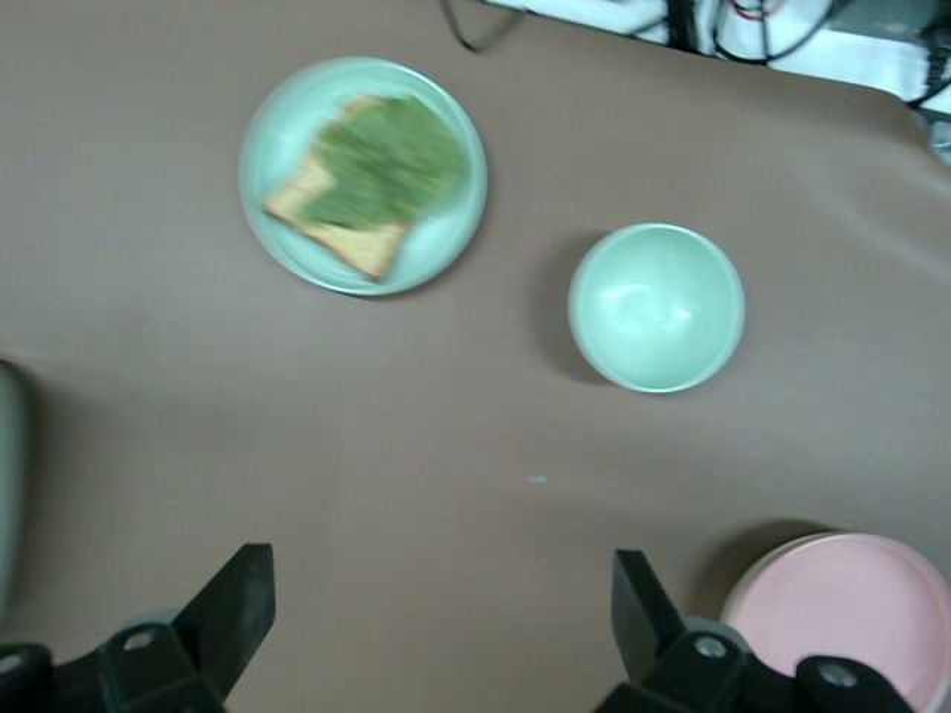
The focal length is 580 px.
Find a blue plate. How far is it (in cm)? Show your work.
Position in the image: (308, 100)
Endpoints: (248, 130), (477, 222)
Apparent size = sqrt((477 - 248)^2 + (222 - 130)^2) = 247 px
Physical size ≈ 21.9 cm
Depth = focal length * physical size / apparent size = 580 * 21.9 / 247 = 51.4 cm
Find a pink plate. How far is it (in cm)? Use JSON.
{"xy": [850, 594], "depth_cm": 49.5}
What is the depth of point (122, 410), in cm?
50.6
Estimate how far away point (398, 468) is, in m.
0.508
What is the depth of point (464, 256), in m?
0.509
